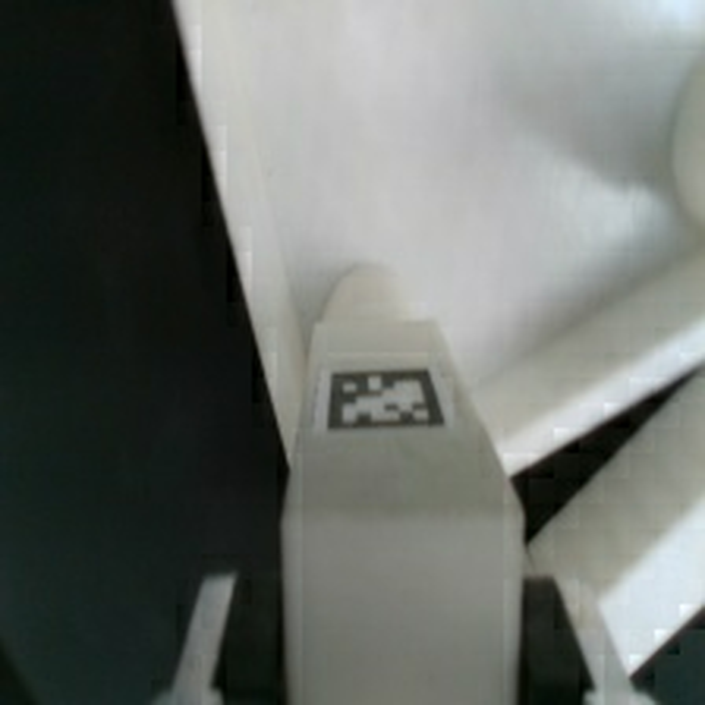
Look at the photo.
Q: Does the point at (366,432) or the point at (649,158) sit farther from the camera?
A: That's the point at (649,158).
